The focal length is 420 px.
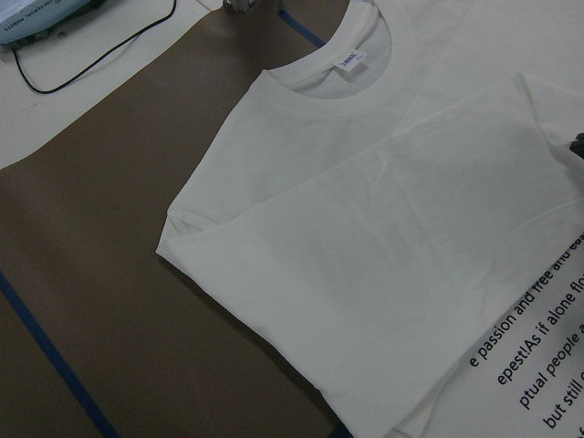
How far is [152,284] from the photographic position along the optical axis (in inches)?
14.97

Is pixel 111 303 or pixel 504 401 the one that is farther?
pixel 111 303

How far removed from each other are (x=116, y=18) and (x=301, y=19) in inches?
13.19

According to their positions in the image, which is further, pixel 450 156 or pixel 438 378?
pixel 450 156

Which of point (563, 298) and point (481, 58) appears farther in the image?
point (481, 58)

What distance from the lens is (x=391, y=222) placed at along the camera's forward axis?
38.2 cm

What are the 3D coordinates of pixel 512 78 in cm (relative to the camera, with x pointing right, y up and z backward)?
(22.3, 14.5, -42.9)

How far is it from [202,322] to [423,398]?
0.619ft

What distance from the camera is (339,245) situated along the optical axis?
0.38 meters

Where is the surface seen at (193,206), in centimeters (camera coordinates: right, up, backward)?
(-9.4, 1.4, -40.4)

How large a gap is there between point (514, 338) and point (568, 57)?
0.30m

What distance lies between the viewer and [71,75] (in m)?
0.61

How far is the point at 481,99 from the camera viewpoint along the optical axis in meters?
0.42

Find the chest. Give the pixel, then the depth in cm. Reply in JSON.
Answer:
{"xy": [365, 256], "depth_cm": 37.2}

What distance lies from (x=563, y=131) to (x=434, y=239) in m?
0.17

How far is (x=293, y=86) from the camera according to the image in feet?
1.47

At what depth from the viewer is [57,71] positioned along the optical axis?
616 millimetres

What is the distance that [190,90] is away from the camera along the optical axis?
45.6 centimetres
